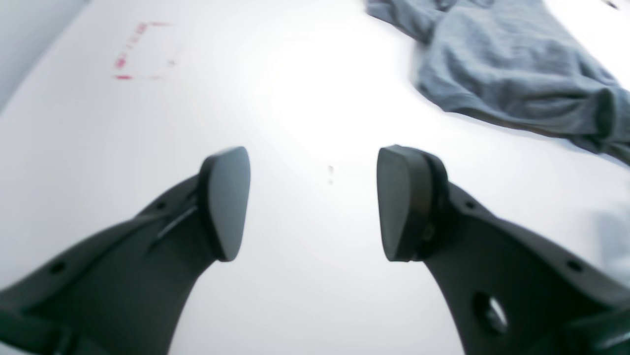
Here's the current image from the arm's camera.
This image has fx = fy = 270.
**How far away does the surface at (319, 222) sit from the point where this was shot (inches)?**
9.7

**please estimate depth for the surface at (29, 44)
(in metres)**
0.433

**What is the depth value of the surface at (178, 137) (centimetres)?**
31.7

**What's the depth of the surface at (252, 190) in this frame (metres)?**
0.268

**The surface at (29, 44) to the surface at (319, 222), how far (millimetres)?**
582

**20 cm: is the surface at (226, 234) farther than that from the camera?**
Nope

